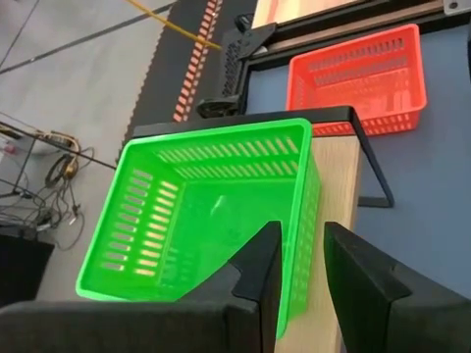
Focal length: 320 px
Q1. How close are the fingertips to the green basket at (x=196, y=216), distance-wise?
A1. roughly 17.2 centimeters

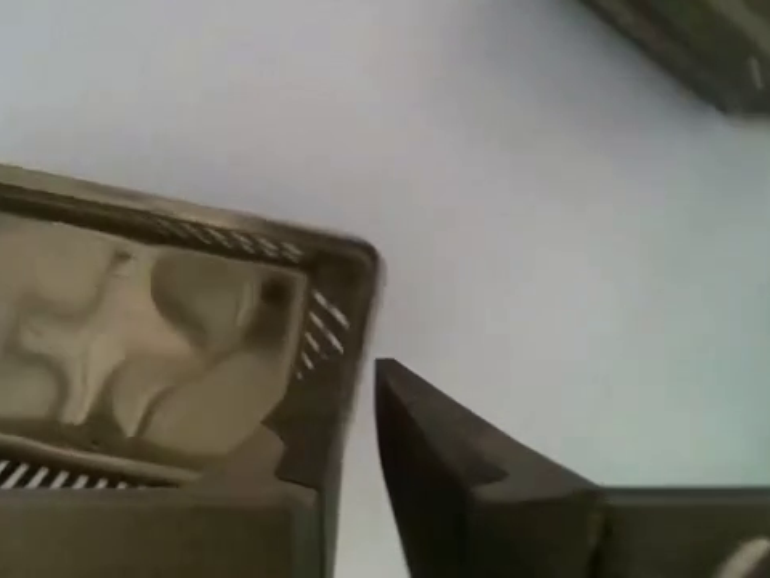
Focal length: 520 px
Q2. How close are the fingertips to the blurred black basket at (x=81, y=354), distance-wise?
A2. roughly 9.8 centimeters

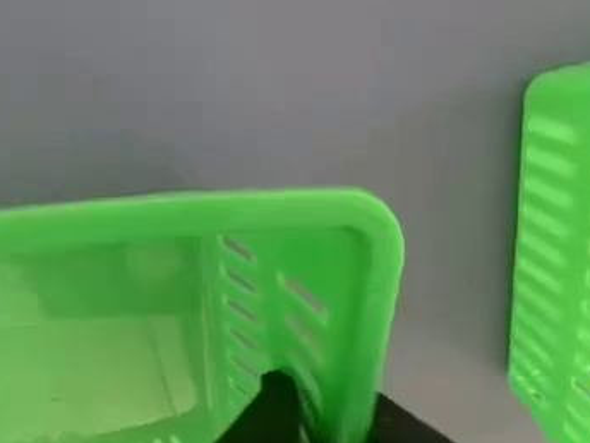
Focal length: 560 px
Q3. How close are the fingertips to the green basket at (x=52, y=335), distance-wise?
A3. roughly 5.8 centimeters

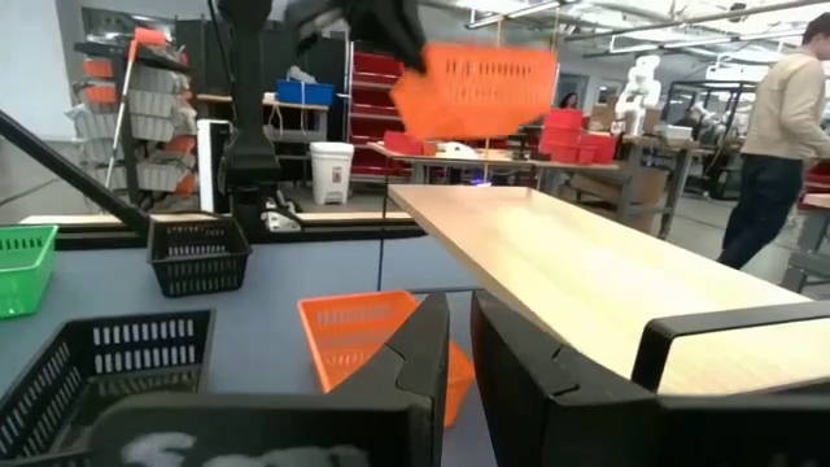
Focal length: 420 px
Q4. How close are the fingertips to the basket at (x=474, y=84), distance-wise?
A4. roughly 33.3 centimeters

